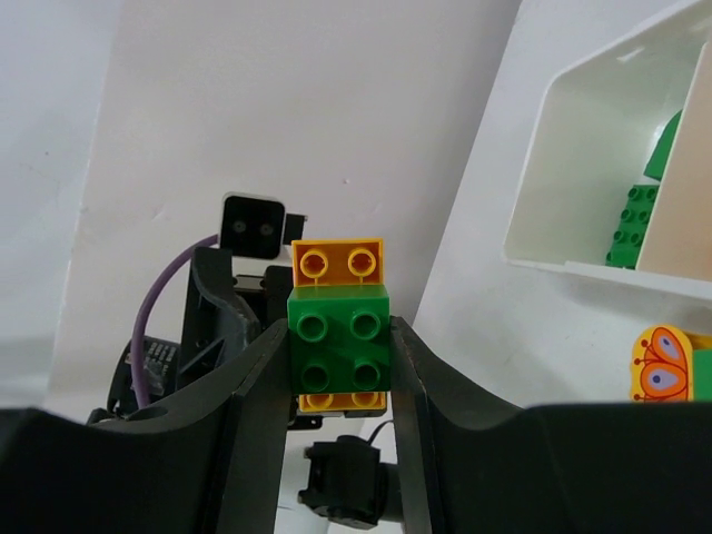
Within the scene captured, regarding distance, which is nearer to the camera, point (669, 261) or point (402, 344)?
point (402, 344)

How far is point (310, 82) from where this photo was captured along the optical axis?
67.2 cm

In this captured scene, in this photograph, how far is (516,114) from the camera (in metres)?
0.554

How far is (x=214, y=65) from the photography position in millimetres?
644

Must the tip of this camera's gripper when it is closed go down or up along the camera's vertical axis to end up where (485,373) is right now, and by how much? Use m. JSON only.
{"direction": "down", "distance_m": 0.093}

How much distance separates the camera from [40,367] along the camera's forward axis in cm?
77.0

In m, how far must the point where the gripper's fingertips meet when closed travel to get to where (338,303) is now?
0.019

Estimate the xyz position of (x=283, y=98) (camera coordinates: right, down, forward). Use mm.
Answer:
(-115, -263, 671)

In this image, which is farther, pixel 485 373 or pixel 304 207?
pixel 304 207

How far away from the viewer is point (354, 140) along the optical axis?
70.4 cm

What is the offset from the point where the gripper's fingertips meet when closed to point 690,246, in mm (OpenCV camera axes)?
(183, -32, 84)

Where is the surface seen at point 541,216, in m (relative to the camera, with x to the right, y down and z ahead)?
(0.135, -0.040, 0.323)

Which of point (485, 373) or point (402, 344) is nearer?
point (402, 344)

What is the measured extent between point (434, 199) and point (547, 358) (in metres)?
0.417

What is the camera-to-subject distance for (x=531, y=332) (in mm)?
415

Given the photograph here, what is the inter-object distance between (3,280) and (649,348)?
895mm

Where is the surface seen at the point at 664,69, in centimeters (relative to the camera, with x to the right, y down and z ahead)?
(18.3, -12.0, 25.9)

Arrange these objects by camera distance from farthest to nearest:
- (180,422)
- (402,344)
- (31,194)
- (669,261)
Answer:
(31,194), (669,261), (402,344), (180,422)

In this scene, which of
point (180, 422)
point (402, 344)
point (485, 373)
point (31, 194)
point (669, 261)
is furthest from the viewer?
point (31, 194)

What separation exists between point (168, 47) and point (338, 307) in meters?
0.655

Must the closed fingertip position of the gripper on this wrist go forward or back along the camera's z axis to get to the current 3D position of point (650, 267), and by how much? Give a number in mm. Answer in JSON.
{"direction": "forward", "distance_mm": 81}

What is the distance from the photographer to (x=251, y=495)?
0.086 metres

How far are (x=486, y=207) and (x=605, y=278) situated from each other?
1.209ft

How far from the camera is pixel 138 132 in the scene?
648 mm

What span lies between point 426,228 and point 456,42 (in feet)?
0.980

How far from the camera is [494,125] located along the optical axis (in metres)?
0.612

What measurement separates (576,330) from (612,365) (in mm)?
47
